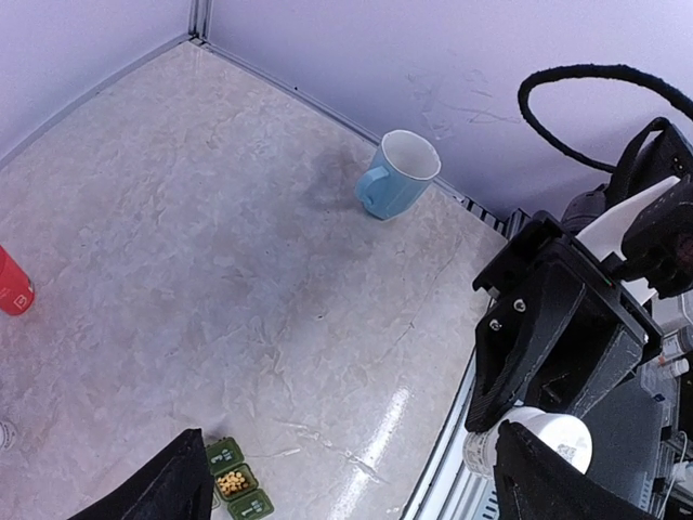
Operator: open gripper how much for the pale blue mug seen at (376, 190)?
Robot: To fit around the pale blue mug seen at (376, 190), the fingers should spread 73 mm.
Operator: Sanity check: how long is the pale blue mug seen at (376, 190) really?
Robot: Based on the photo, the length of the pale blue mug seen at (376, 190) is estimated at 123 mm.
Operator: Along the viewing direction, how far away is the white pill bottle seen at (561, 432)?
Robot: The camera is separated from the white pill bottle seen at (561, 432) by 95 mm.
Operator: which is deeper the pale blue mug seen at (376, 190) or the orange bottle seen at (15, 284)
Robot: Of the pale blue mug seen at (376, 190) and the orange bottle seen at (15, 284), the one farther from the camera is the pale blue mug.
